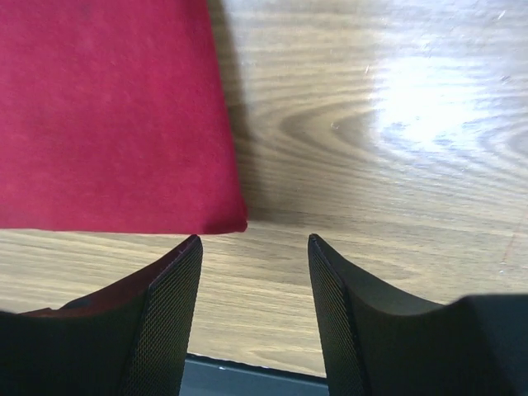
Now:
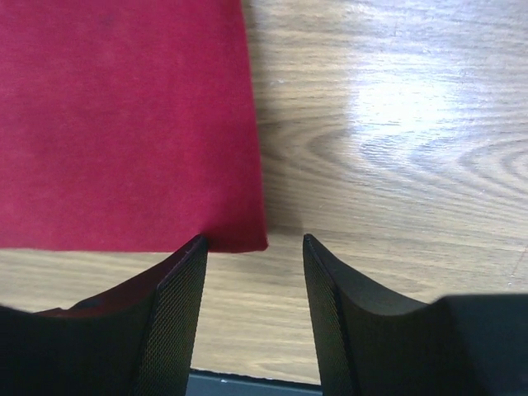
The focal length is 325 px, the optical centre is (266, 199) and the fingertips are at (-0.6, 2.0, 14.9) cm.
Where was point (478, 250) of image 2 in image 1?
[463, 234]
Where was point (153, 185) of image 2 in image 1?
[137, 166]
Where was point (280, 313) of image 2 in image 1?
[270, 298]
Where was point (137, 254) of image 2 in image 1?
[129, 236]
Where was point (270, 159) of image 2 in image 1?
[245, 140]
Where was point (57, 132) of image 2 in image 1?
[48, 116]
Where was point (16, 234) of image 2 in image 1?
[17, 214]
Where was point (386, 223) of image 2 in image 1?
[366, 206]
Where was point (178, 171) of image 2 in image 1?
[158, 152]
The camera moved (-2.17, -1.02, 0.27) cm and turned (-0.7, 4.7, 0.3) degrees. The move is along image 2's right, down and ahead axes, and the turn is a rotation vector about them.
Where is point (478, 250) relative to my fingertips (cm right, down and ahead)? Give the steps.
In image 1: (463, 234)
Lens distortion: small
Without the rotation = (463, 234) rotated by (0.7, -4.7, -0.3) degrees = (428, 228)
Parallax in x = 428 - 478 = -50 px
Pixels from centre = 428 - 266 = 162 px
Depth = (focal length * move right - pixels from centre * move ahead) / parallax = (325 * (-2.17) - 162 * 0.27) / (-50) = (-705.25 - 43.74) / (-50) = -748.99 / (-50) = 15.0 cm
Right of the camera = (x - centre x) * depth / focal length = (478 - 266) * 15.0 / 325 = 9.8 cm
Down from the camera = (y - centre y) * depth / focal length = (250 - 199) * 15.0 / 325 = 2.4 cm
From the fingertips = (right, down, depth) - fingertips = (9.8, 2.4, 15.0) - (-0.6, 2.0, 14.9) = (10.4, 0.4, 0.1) cm
Would closing now pinch that exact spot? no
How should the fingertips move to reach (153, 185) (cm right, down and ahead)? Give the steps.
In image 1: (137, 166)
Lens distortion: small
Without the rotation = (137, 166) rotated by (0.7, -4.7, -0.3) degrees = (105, 161)
Parallax in x = 105 - 153 = -48 px
Pixels from centre = 105 - 266 = -161 px
Depth = (focal length * move right - pixels from centre * move ahead) / parallax = (325 * (-2.17) - (-161) * 0.27) / (-48) = (-705.25 - (-43.47)) / (-48) = -661.78 / (-48) = 13.8 cm
Right of the camera = (x - centre x) * depth / focal length = (153 - 266) * 13.8 / 325 = -4.8 cm
Down from the camera = (y - centre y) * depth / focal length = (185 - 199) * 13.8 / 325 = -0.6 cm
From the fingertips = (right, down, depth) - fingertips = (-4.8, -0.6, 13.8) - (-0.6, 2.0, 14.9) = (-4.2, -2.6, -1.1) cm
Would closing now pinch that exact spot? no
